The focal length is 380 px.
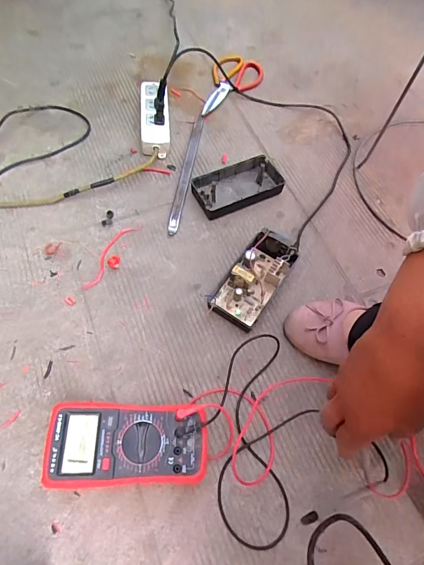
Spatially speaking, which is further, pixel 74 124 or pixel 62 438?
pixel 74 124

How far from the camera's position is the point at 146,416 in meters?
0.460

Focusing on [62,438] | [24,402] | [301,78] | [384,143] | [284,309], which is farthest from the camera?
[301,78]

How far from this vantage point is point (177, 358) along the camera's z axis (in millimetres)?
539

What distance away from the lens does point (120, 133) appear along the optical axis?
0.728 meters

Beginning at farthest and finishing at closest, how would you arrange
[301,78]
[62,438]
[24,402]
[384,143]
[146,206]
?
[301,78] > [384,143] > [146,206] > [24,402] > [62,438]

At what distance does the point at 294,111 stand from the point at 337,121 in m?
0.091

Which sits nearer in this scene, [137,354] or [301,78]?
[137,354]

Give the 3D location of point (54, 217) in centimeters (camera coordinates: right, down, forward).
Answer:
(-26.4, -10.9, 63.4)

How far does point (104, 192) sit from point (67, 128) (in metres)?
0.178

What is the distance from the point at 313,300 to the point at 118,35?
0.787 m

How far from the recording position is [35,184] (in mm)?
659

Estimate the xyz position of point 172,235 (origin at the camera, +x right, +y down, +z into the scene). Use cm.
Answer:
(-6.4, -7.7, 62.4)

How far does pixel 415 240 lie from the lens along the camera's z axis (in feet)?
0.941

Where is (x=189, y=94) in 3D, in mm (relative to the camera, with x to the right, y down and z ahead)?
(-47, -387, 776)

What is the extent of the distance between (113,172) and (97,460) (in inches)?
18.79

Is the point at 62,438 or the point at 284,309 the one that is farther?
the point at 284,309

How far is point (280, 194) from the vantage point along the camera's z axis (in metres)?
0.670

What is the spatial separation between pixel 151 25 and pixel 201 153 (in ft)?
1.304

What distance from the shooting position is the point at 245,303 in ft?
1.853

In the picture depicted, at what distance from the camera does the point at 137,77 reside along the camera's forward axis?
81.2 cm

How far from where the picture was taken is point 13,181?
26.12 inches

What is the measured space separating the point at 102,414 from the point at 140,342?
0.121 m
